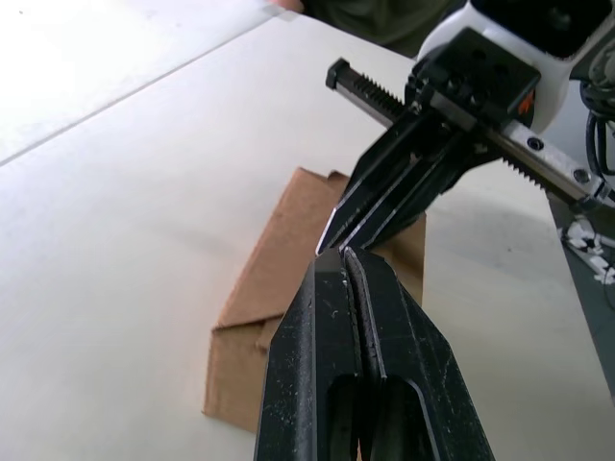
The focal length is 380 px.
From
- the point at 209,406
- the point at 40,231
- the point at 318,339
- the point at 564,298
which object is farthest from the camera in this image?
the point at 564,298

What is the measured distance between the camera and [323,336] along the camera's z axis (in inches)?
2.38

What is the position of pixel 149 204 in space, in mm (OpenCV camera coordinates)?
(-98, -14, 230)

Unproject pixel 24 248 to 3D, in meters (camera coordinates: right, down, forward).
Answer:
(-0.145, 0.011, 0.188)

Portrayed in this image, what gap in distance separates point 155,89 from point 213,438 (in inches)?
11.10

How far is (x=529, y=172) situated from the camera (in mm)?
136

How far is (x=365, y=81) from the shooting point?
16.6cm

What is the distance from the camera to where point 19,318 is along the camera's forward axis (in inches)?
6.44

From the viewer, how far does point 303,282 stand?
0.258ft

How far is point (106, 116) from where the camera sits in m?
0.277

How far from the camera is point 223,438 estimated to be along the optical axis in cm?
14.3

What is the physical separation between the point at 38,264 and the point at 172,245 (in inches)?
2.55

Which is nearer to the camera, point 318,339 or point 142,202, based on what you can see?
point 318,339

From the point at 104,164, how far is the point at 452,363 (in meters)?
0.248

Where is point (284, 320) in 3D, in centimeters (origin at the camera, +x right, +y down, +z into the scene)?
(-0.5, 1.8, 7.0)

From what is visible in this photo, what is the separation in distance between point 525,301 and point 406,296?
0.235 m

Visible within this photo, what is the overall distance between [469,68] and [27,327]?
0.211m

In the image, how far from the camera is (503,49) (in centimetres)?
14.2

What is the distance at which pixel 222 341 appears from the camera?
5.19 inches

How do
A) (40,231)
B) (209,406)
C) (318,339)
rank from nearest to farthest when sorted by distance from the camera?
(318,339) → (209,406) → (40,231)

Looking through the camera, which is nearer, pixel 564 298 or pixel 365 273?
pixel 365 273

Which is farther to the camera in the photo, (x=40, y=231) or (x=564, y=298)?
(x=564, y=298)
